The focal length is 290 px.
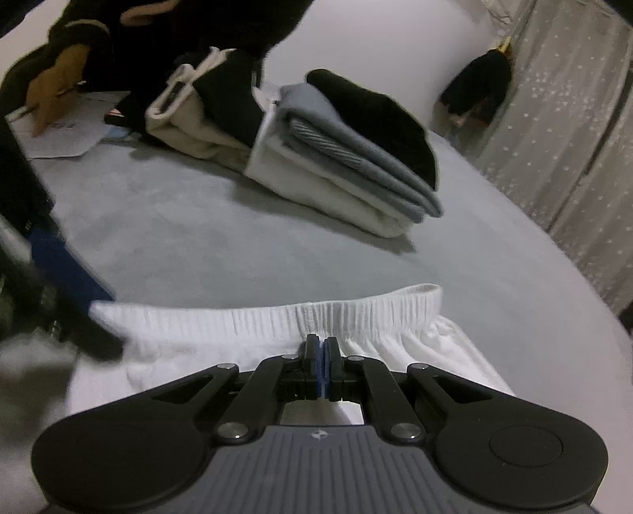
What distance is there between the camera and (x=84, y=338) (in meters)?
0.109

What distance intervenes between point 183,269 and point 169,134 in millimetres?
166

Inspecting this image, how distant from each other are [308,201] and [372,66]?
1879mm

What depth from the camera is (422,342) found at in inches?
7.02

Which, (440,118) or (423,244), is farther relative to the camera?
(440,118)

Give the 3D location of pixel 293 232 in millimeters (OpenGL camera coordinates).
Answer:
(-21, 35, -245)

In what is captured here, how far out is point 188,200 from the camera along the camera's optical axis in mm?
222

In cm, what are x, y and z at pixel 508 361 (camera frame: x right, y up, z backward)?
(18.1, -8.4, -23.0)

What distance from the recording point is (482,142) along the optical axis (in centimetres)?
204.4

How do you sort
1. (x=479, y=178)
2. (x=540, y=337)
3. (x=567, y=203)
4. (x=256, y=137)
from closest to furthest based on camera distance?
1. (x=256, y=137)
2. (x=540, y=337)
3. (x=479, y=178)
4. (x=567, y=203)

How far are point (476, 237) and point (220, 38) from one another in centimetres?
50.1

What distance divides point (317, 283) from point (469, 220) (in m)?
0.425

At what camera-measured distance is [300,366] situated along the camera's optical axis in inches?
4.08

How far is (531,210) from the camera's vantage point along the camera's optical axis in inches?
70.92

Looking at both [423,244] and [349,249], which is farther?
[423,244]

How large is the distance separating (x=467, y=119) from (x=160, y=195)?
258.8cm

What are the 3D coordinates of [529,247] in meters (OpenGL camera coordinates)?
(0.538, 0.069, -0.614)

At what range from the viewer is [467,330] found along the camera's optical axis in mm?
241

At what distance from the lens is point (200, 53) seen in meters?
0.254

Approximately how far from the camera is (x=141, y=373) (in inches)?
4.34

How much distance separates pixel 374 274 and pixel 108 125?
0.363 meters

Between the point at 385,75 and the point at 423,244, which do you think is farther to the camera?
the point at 385,75

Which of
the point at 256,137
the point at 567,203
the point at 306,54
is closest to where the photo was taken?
the point at 256,137
